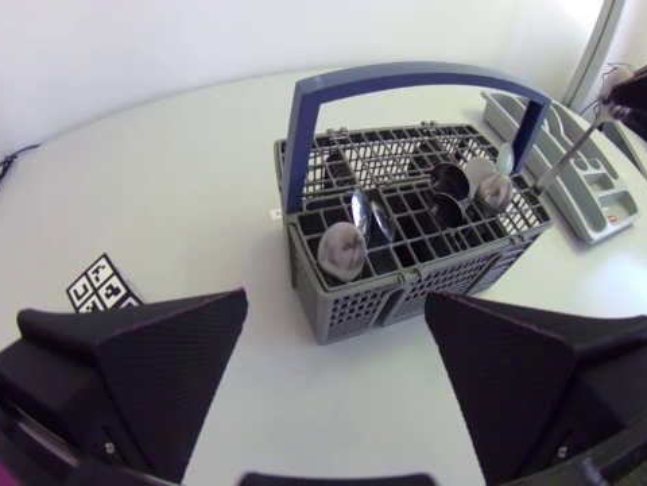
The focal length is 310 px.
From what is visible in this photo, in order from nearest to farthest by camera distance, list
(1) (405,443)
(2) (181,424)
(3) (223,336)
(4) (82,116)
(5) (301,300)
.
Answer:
(2) (181,424), (3) (223,336), (1) (405,443), (5) (301,300), (4) (82,116)

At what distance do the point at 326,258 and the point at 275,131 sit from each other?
13.16 inches

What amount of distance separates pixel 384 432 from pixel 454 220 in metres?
0.188

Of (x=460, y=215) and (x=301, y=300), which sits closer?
(x=460, y=215)

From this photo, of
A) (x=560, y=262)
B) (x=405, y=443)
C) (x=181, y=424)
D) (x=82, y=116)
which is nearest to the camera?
(x=181, y=424)

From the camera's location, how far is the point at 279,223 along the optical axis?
1.139ft

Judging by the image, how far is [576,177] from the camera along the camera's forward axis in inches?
15.44

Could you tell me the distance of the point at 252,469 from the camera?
0.202 m

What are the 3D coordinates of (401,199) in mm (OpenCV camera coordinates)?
(57, -32, 218)

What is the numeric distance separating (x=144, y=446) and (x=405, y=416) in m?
0.242

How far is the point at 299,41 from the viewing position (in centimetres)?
53.6

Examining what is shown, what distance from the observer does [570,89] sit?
2.128 ft

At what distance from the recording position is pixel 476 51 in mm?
687

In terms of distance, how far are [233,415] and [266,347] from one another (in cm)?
7.1

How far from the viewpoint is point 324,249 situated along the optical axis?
176mm

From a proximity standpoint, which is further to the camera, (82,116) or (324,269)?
(82,116)

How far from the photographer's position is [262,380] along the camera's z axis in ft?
0.818

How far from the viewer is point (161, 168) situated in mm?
391

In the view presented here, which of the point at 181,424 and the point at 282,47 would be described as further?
the point at 282,47

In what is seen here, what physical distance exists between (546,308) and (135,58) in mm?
778

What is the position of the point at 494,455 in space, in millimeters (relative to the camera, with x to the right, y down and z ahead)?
(44, 58, 57)

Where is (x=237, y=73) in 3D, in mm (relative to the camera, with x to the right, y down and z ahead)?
(-182, -347, 548)

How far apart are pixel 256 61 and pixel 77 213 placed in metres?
0.450
